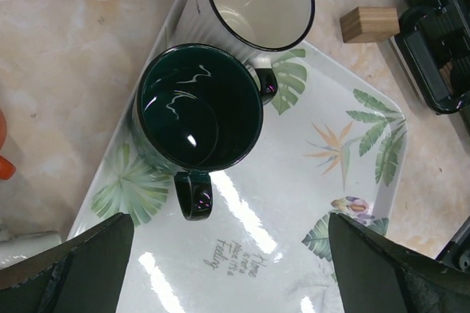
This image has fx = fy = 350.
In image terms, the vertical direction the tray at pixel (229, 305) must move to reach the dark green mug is up.
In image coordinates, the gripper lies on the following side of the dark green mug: right.
